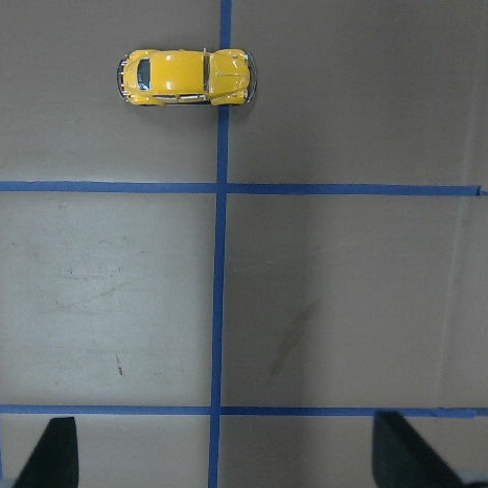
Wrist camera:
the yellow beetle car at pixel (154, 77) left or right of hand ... Left.
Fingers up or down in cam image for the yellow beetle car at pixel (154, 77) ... Up.
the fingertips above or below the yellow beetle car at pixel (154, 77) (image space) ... Below.
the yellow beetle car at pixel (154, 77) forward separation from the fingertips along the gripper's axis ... 28 centimeters.
